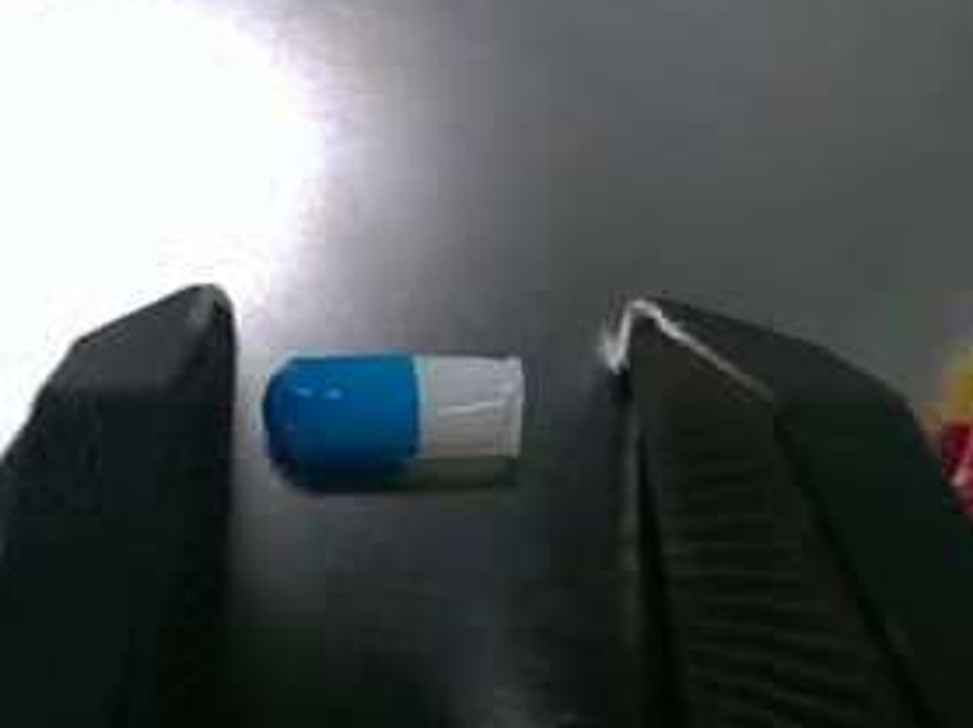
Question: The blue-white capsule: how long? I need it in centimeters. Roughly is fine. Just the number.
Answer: 2

